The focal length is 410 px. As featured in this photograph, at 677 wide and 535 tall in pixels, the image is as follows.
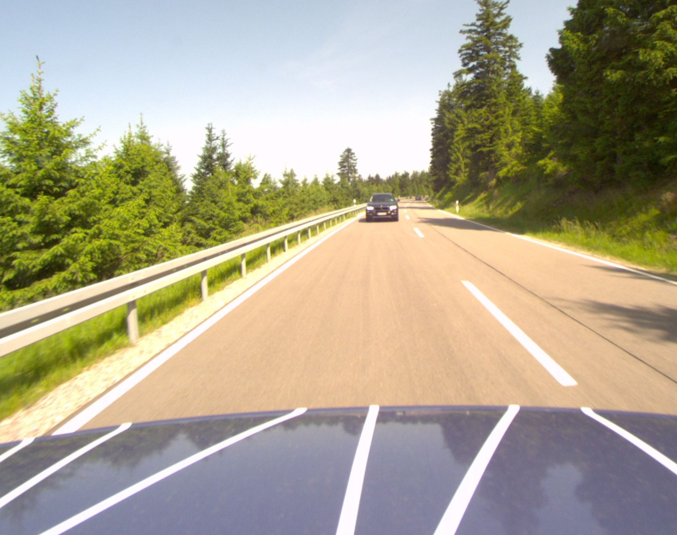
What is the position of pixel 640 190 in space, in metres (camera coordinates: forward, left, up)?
(13.76, -10.97, 2.71)

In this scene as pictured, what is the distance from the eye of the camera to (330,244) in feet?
47.1

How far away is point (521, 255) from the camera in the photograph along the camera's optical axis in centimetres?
1086

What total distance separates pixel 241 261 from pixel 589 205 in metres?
14.9

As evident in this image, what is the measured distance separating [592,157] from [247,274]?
14335 millimetres

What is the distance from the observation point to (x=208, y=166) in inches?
1378

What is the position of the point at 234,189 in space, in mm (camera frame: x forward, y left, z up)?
(30393, 7426, 5783)

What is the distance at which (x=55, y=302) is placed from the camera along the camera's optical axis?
34.9 ft

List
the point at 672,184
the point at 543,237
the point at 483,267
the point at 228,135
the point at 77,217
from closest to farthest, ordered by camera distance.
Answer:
the point at 483,267, the point at 77,217, the point at 672,184, the point at 543,237, the point at 228,135

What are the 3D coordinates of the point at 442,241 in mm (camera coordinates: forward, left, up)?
(14047, -3645, 924)

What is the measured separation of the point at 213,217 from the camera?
29.9 meters

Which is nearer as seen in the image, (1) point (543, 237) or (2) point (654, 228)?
(2) point (654, 228)

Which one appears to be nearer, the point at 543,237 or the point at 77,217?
the point at 77,217

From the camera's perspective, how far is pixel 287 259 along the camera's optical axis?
11.8 meters

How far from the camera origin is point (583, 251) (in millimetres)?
11638

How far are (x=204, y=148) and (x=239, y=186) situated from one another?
6.93 meters

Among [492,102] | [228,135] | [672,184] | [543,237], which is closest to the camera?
[672,184]

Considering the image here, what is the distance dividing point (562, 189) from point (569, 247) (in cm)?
971

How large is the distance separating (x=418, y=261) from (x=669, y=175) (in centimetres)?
1012

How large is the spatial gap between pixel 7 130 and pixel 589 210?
1935cm

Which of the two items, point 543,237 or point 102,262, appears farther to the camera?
point 543,237

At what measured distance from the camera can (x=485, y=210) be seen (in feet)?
99.0

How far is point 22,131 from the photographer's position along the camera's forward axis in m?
11.5
